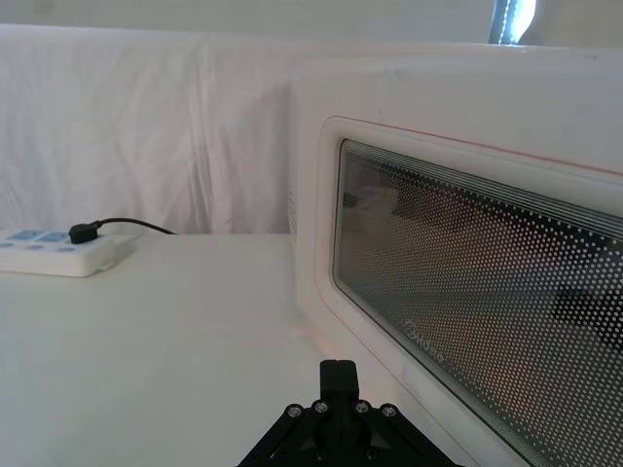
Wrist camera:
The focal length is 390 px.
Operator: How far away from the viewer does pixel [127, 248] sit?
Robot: 565 mm
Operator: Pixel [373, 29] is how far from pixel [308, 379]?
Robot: 767 mm
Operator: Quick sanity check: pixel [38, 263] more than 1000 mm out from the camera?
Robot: no
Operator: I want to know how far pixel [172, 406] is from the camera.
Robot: 293 mm
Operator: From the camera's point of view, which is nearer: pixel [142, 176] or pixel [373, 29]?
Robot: pixel [142, 176]
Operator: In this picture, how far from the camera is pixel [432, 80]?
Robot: 197 mm
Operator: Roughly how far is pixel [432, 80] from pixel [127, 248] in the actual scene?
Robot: 508 mm
